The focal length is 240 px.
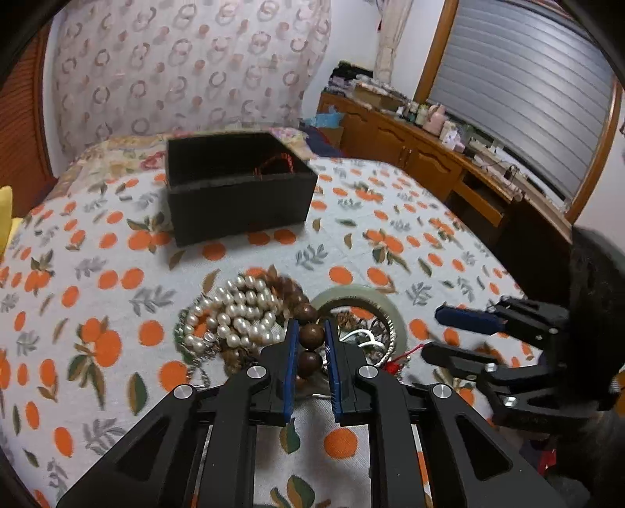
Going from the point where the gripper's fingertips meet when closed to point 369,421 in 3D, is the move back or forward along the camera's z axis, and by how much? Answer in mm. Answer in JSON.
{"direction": "back", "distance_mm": 65}

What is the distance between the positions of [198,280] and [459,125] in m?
1.93

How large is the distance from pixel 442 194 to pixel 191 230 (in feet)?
4.60

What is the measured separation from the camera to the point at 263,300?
150 mm

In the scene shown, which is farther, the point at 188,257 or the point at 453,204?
the point at 453,204

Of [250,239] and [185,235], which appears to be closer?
[185,235]

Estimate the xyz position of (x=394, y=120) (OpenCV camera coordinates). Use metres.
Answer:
(0.564, -0.998, 1.362)

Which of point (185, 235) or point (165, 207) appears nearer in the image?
point (185, 235)

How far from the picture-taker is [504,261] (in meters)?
0.60

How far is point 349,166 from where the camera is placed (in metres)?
0.39

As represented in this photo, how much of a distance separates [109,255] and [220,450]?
200mm

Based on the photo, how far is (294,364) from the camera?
0.09 m

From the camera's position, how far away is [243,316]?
137 mm

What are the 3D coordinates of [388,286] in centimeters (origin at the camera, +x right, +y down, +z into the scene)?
(6.8, 1.8, 21.0)

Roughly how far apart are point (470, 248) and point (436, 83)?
1.94m

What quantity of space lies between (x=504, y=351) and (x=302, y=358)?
226 mm

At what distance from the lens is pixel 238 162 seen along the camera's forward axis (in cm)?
27.1

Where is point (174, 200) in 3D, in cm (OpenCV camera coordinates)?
(-10.0, -4.7, 14.9)

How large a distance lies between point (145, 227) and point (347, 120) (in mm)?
1943

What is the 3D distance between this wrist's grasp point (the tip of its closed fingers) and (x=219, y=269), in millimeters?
93

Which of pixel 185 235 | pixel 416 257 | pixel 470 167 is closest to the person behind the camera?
pixel 185 235

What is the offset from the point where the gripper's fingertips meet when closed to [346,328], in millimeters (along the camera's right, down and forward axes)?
(25, 10, 38)

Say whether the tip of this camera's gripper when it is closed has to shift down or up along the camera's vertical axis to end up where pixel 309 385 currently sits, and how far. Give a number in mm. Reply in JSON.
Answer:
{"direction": "down", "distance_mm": 33}

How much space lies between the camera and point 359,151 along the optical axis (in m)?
1.68

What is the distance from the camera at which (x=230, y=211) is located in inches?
7.26

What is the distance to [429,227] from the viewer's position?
1.016 feet

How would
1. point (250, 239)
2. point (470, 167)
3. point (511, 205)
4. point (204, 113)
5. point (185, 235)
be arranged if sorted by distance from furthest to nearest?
point (204, 113)
point (470, 167)
point (511, 205)
point (250, 239)
point (185, 235)
